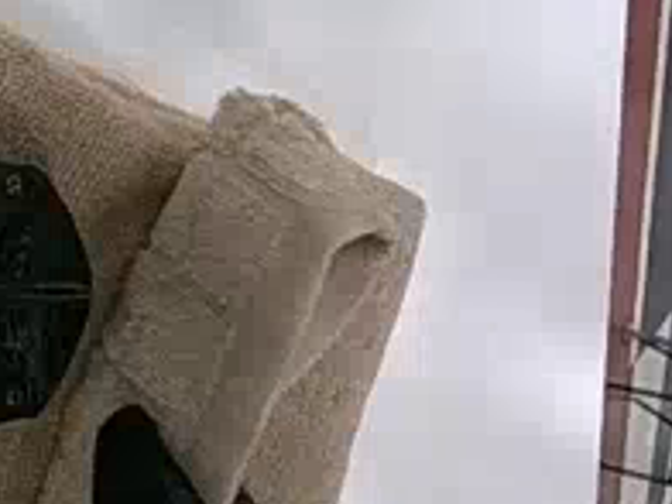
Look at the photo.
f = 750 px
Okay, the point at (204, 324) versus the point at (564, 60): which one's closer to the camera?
the point at (204, 324)
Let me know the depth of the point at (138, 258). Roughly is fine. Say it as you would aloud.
twenty-two centimetres
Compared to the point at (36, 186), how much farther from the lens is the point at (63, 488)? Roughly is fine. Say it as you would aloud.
three centimetres
